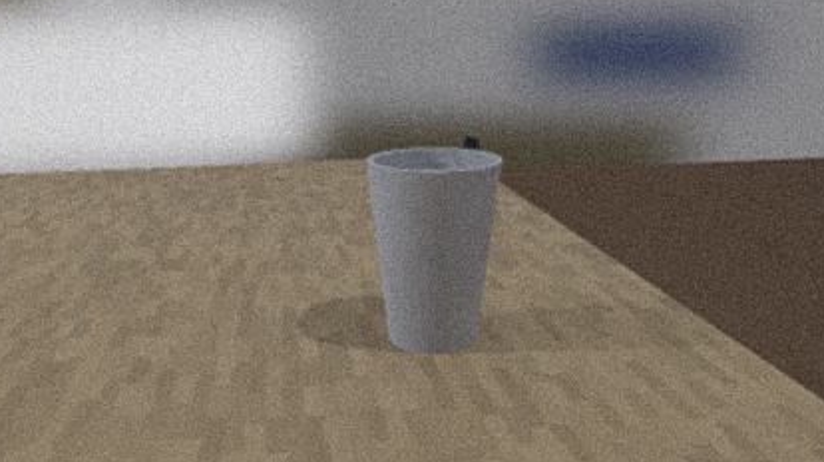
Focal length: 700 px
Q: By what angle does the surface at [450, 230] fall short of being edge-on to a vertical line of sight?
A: 6°
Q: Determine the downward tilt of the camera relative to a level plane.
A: 16°
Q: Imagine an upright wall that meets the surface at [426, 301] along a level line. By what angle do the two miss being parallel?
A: 6°
